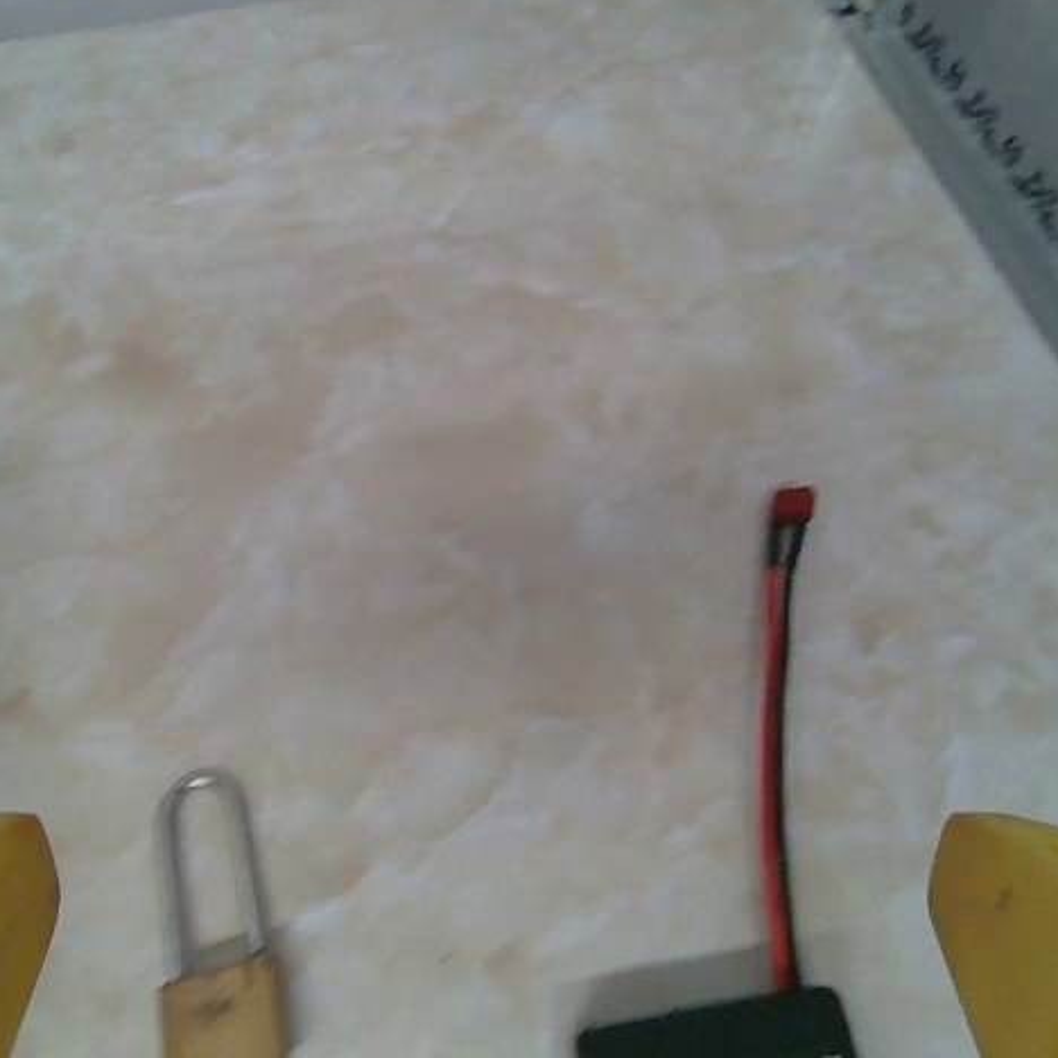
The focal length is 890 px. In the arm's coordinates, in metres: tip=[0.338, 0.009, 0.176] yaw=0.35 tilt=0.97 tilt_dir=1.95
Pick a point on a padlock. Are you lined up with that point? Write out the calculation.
Padlock: pixel (224, 1011)
Spot straight below the gripper: (510, 966)
Error right in the image ≈ -0.072 m
Error up in the image ≈ -0.011 m
Image right, in the arm's axes = (cos(yaw), sin(yaw)) = (cos(0.35), sin(0.35)) = (0.939, 0.343)
Image up, in the arm's axes = (-sin(yaw), cos(yaw)) = (-0.343, 0.939)
Move = error right × image right + error up × image up = -0.072 × (0.939, 0.343) + (-0.011) × (-0.343, 0.939) = (-0.064, -0.035) m
Target = tip + move = (0.338, 0.009) + (-0.064, -0.035) = (0.274, -0.026) m
Length of the move = √((-0.064)² + (-0.035)²) = 0.073 m
Lined up (within 0.02 m)? 0.073 ≥ 0.02, so no
